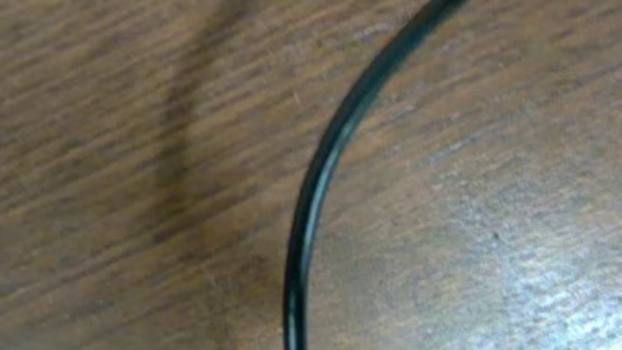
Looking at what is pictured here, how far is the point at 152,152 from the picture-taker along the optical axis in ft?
0.402

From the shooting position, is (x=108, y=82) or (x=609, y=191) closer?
(x=108, y=82)

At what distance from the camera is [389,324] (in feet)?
0.435

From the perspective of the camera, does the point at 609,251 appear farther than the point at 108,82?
Yes

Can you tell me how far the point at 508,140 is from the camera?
0.449 ft

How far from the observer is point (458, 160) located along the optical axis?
0.442ft

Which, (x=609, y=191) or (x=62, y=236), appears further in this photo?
(x=609, y=191)

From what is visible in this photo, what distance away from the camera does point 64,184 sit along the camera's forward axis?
0.119 m

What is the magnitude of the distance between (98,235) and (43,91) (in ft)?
0.118

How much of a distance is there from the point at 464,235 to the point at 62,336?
0.333ft

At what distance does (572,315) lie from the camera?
5.53 inches

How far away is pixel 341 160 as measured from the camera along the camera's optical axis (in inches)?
5.12

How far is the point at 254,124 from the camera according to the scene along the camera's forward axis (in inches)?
4.98

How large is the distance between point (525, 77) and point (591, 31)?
0.068 ft

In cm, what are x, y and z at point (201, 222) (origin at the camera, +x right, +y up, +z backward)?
(-2.7, -1.1, -12.5)

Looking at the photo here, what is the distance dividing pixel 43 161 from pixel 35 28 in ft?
0.101

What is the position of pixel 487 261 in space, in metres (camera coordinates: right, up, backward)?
(0.044, -0.022, -0.136)

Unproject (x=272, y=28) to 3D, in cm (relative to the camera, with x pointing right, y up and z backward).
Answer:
(-0.9, 3.5, -12.7)

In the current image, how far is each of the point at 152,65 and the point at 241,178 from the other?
0.111 ft

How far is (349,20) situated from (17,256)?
0.097 metres

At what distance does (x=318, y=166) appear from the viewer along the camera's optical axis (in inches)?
5.00
